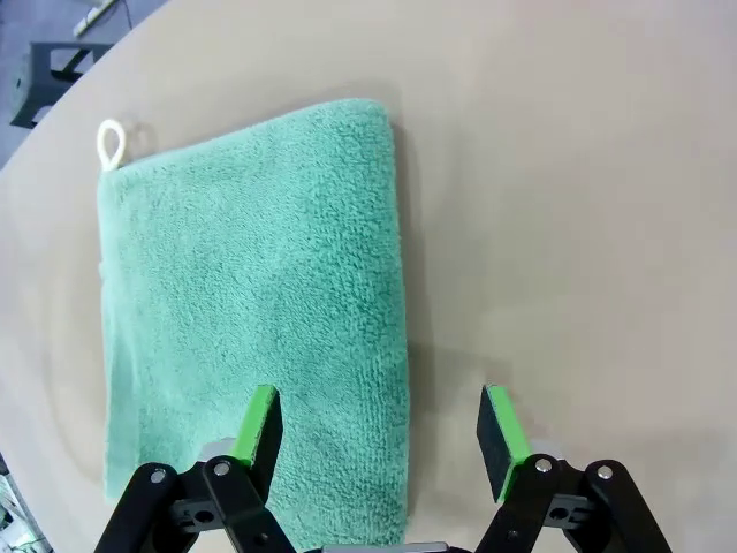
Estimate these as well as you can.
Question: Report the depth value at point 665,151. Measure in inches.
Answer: 4.5

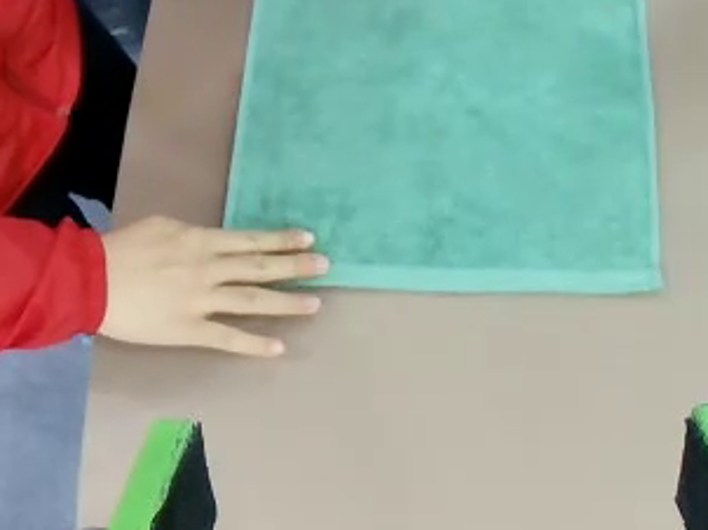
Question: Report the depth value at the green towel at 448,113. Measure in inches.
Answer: 27.0

